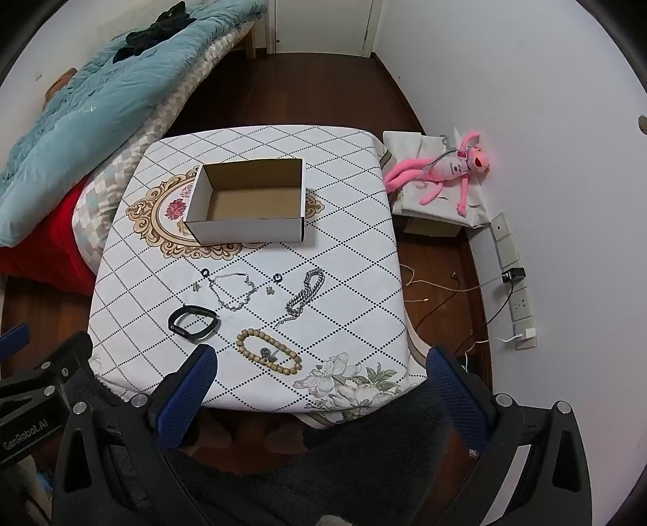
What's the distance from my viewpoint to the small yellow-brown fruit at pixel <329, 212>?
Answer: I can't find the small yellow-brown fruit in this picture.
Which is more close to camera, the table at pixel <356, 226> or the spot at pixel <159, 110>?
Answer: The closer one is the table at pixel <356, 226>.
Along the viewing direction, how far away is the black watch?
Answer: It's 33.6 centimeters away.
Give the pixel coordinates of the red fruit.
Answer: The camera can't see the red fruit from here.
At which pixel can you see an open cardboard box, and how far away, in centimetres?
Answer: <246, 211>, 40.7 centimeters
